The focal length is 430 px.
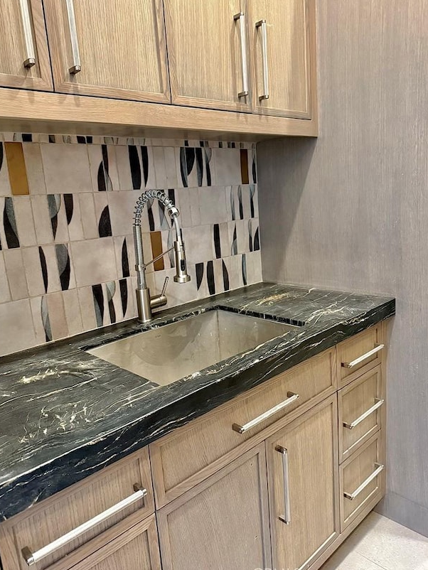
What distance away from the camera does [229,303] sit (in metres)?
1.57

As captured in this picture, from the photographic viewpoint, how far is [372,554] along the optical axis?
1.50m

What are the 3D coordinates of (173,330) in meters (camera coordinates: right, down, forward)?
(-0.14, 0.15, 1.45)

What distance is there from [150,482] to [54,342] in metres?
0.58

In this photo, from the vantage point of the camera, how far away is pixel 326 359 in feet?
4.12

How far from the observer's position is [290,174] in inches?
65.6

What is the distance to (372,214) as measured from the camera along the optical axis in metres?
1.46

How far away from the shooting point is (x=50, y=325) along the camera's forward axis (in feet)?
4.12

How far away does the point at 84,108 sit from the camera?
0.94 meters

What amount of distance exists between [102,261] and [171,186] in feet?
1.23

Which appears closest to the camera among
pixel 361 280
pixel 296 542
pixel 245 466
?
pixel 245 466

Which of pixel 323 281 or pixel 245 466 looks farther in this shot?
pixel 323 281

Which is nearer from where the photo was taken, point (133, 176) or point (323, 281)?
point (133, 176)

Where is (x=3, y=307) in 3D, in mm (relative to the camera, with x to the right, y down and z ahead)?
(-562, 59, 1154)

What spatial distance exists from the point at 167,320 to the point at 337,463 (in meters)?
0.71

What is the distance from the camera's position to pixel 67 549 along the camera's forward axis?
75cm

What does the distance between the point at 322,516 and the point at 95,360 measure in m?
0.86

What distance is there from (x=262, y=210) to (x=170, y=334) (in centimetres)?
70

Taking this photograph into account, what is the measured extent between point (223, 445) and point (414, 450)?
0.89 meters

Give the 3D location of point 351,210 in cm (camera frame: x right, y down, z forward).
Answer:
(49, -27, 151)

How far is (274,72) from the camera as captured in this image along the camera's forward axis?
52.8 inches

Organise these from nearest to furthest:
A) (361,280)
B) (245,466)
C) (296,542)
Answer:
1. (245,466)
2. (296,542)
3. (361,280)

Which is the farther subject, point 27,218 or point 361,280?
point 361,280
